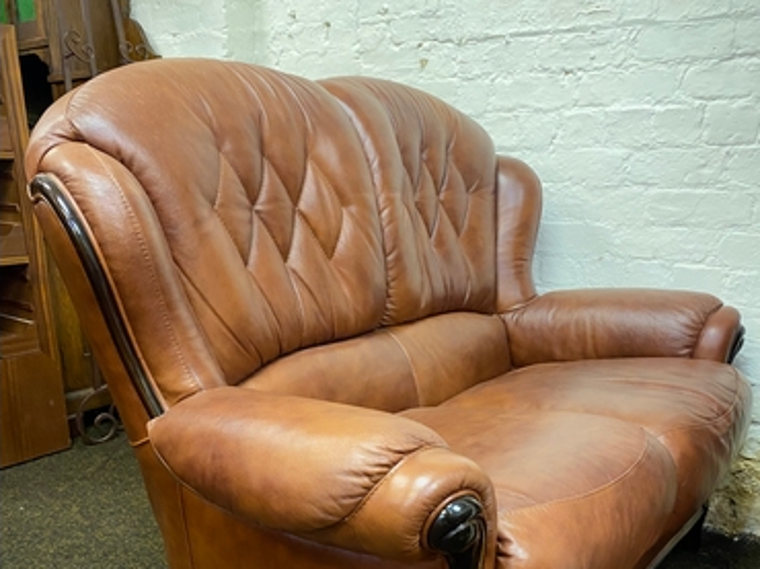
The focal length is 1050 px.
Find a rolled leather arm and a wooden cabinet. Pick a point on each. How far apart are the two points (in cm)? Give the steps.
Rolled leather arm: at (317, 467), depth ~ 141.3 cm
Wooden cabinet: at (21, 292), depth ~ 309.7 cm
Gap across the image ~ 109.1 cm
Depth gap = 309.7 - 141.3 = 168.4 cm
Distance = sqrt(gap across the image**2 + depth gap**2) = sqrt(109.1**2 + 168.4**2) = 200.7 cm
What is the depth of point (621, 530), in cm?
162.5
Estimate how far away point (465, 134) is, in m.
2.550
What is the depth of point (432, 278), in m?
2.398
